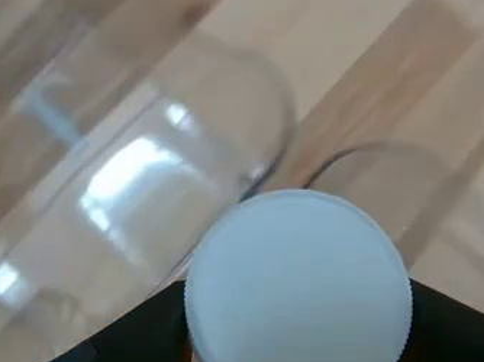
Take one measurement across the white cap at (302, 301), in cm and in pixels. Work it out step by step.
Physical span ≈ 4.1 cm
Edges: (186, 301), (410, 301)
Span in pixels = 410 - 186 = 224 px
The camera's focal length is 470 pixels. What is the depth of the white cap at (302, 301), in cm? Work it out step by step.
Distance = focal length * physical span / span in pixels = 470 * 4.1 / 224 = 8.6 cm
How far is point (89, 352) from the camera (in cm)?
7.0
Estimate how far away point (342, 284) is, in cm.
8.6
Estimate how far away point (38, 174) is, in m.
0.27
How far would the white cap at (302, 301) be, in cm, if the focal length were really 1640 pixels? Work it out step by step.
Distance = focal length * physical span / span in pixels = 1640 * 4.1 / 224 = 30.0 cm
